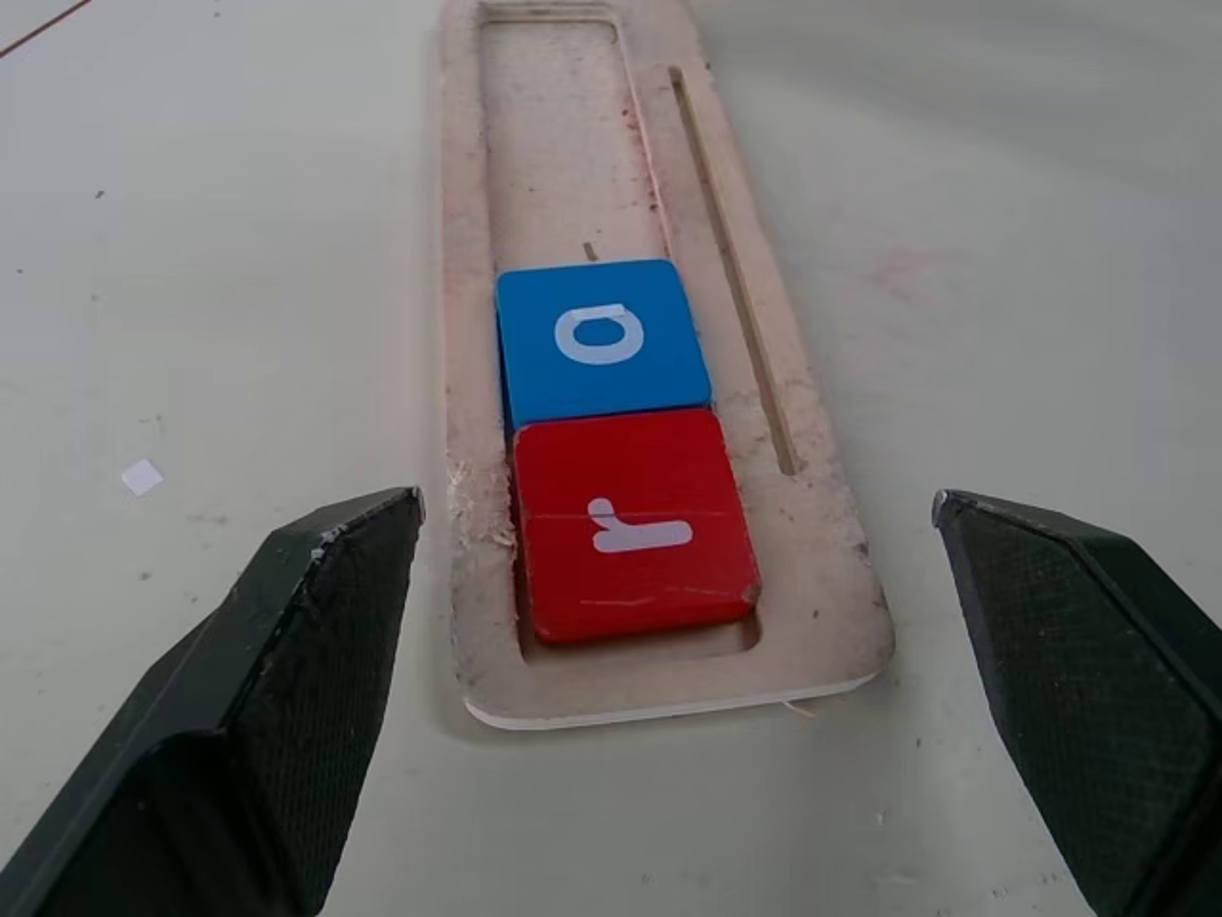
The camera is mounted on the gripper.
- Does the blue block surpass 0.047 meters in width?
- No
- Is it the wooden tray or the blue block that's closer to the camera?
- The blue block
